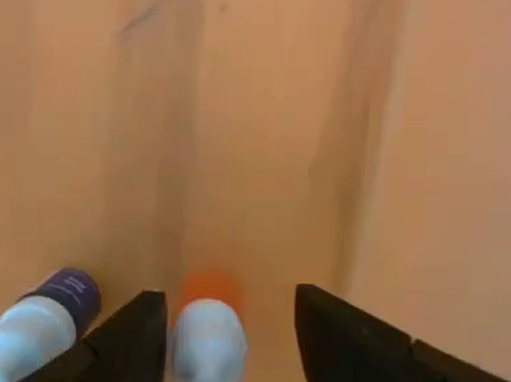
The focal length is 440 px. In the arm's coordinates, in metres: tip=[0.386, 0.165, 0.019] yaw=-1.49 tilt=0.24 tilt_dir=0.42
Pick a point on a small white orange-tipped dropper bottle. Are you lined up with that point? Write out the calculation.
Small white orange-tipped dropper bottle: at (208, 339)
Going straight down, the gripper lands at: (233, 300)
Offset right in the image ≈ -0.005 m
Offset up in the image ≈ -0.004 m
Image right, in the arm's axes = (cos(yaw), sin(yaw)) = (cos(-1.49), sin(-1.49)) = (0.081, -0.997)
Image up, in the arm's axes = (-sin(yaw), cos(yaw)) = (0.997, 0.081)
Move = offset right × image right + offset up × image up = -0.005 × (0.081, -0.997) + (-0.004) × (0.997, 0.081) = (-0.004, 0.005) m
New position = tip + move = (0.386, 0.165) + (-0.004, 0.005) = (0.382, 0.170) m
Distance to move = √((-0.004)² + 0.005²) = 0.006 m
Lined up (within 0.02 m)? 0.006 < 0.02, so yes
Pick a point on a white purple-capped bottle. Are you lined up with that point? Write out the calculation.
White purple-capped bottle: at (38, 324)
Going straight down, the gripper lands at: (233, 300)
Offset right in the image ≈ -0.042 m
Offset up in the image ≈ -0.001 m
Image right, in the arm's axes = (cos(yaw), sin(yaw)) = (cos(-1.49), sin(-1.49)) = (0.081, -0.997)
Image up, in the arm's axes = (-sin(yaw), cos(yaw)) = (0.997, 0.081)
Move = offset right × image right + offset up × image up = -0.042 × (0.081, -0.997) + (-0.001) × (0.997, 0.081) = (-0.004, 0.042) m
New position = tip + move = (0.386, 0.165) + (-0.004, 0.042) = (0.382, 0.207) m
Distance to move = √((-0.004)² + 0.042²) = 0.042 m
Lined up (within 0.02 m)? 0.042 ≥ 0.02, so no
